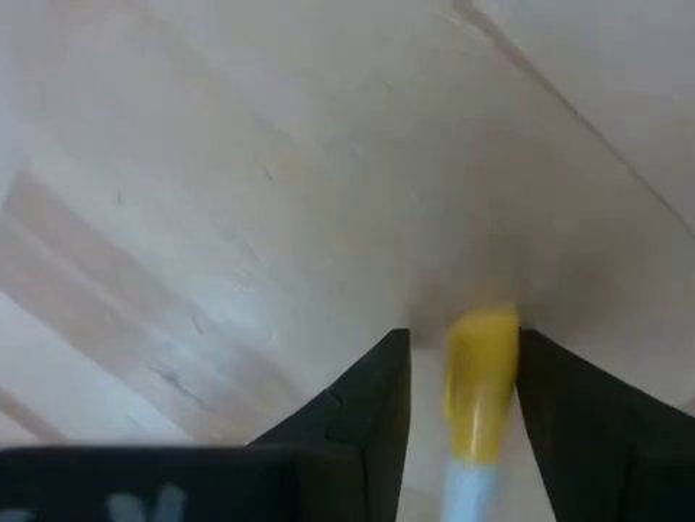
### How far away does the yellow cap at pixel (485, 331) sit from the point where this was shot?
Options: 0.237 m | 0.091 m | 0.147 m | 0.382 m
0.091 m

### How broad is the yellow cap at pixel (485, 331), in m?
0.013 m.

